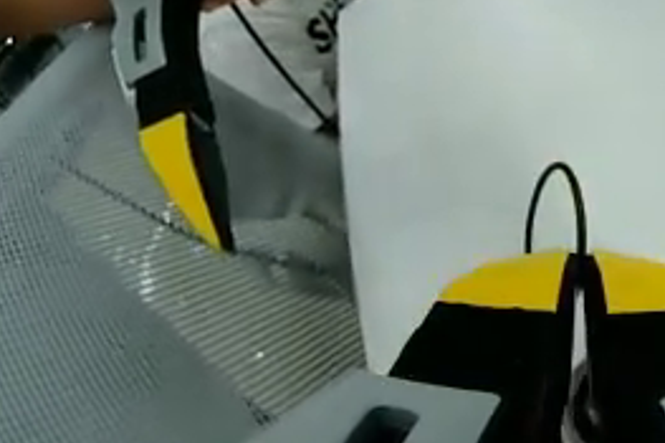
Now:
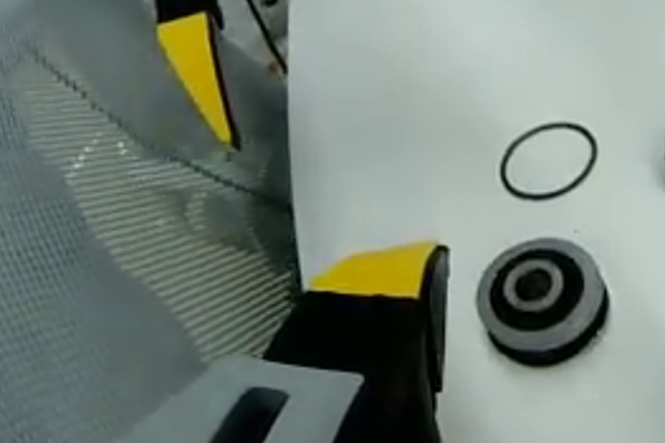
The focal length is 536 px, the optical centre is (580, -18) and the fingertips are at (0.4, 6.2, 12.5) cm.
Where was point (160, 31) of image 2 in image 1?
[142, 138]
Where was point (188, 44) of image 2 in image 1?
[167, 149]
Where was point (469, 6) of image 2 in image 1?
[508, 32]
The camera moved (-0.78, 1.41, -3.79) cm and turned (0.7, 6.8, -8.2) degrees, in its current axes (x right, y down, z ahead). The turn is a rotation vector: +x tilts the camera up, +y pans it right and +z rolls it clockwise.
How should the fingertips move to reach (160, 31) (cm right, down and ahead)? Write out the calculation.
Same point in image 1: (142, 138)
Lens distortion: too large to triangulate
Depth ~ 14.2 cm
Right of the camera ~ -14.5 cm
Down from the camera ~ 1.7 cm
Offset = (right, down, depth) - fingertips = (-14.5, 1.7, 14.2) - (0.4, 6.2, 12.5) = (-14.9, -4.5, 1.7) cm
Between the fingers? no
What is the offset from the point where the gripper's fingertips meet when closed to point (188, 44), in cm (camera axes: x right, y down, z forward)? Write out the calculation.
Same point in image 1: (167, 149)
Lens distortion: too large to triangulate
Depth ~ 14.3 cm
Right of the camera ~ -13.1 cm
Down from the camera ~ 2.1 cm
Offset = (right, down, depth) - fingertips = (-13.1, 2.1, 14.3) - (0.4, 6.2, 12.5) = (-13.5, -4.1, 1.8) cm
Between the fingers? no
